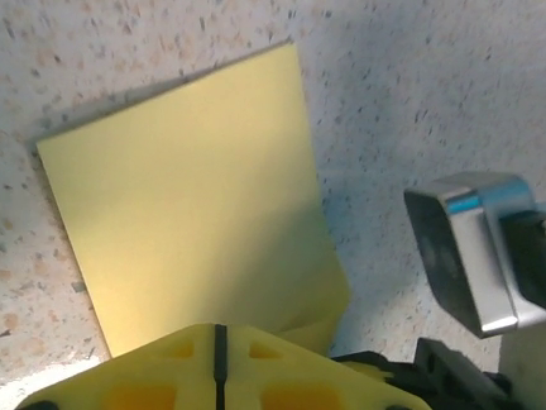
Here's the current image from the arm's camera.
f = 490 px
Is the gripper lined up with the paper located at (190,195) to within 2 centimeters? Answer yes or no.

Yes.

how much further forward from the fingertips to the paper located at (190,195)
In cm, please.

About 5.8 centimeters.

